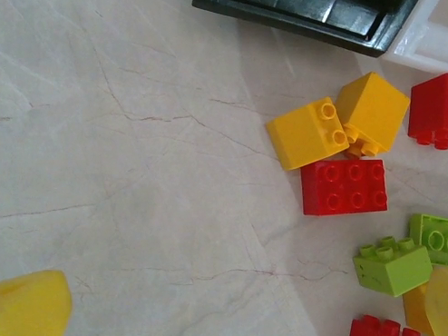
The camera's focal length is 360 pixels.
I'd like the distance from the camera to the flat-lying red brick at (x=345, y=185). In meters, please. 0.206 m
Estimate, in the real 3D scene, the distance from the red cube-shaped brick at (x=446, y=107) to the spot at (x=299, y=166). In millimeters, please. 107 mm
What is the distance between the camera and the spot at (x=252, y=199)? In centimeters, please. 21.2 cm
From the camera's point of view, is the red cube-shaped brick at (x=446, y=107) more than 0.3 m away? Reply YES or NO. NO
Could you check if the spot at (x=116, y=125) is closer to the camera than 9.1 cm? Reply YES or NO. NO
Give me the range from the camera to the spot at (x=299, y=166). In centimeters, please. 20.5 cm
